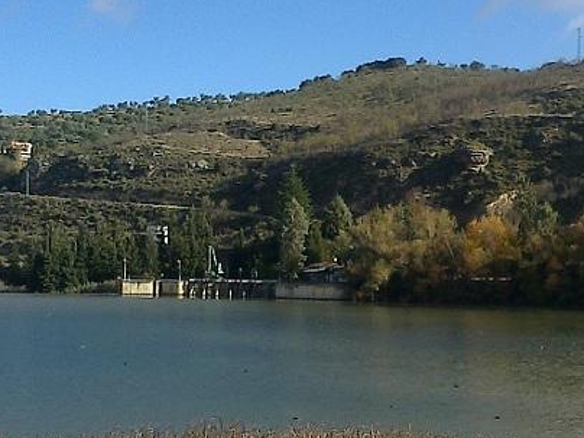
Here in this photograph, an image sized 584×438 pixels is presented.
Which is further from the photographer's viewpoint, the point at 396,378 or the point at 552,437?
the point at 396,378

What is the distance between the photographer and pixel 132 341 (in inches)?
2092

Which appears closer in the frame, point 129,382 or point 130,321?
point 129,382

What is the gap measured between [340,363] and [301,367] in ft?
9.01

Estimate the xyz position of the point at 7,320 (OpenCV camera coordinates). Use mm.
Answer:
(-18182, 6493, 70205)

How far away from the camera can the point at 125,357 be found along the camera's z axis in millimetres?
44040

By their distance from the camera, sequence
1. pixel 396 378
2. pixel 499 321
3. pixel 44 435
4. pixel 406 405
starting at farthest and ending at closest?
pixel 499 321 > pixel 396 378 > pixel 406 405 > pixel 44 435

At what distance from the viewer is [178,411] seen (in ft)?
92.0

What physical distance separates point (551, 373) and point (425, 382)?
591cm

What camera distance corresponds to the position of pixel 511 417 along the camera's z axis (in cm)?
2818

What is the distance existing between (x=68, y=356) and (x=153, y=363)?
15.4ft

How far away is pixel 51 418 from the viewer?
2656 cm

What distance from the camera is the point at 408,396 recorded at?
105 feet

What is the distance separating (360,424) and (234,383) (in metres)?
9.47

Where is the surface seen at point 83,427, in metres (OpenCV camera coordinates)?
(-4.75, 4.74, 24.88)

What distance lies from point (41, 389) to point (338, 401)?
9.09 metres

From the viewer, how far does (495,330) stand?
61839 mm

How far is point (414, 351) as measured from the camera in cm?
4783

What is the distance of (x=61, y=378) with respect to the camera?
36.2m

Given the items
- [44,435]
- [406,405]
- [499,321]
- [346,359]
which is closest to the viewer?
[44,435]

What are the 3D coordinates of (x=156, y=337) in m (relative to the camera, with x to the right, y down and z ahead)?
(-6.98, 6.14, 56.45)

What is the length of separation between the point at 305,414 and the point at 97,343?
26.1 m

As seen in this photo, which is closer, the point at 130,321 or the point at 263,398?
the point at 263,398
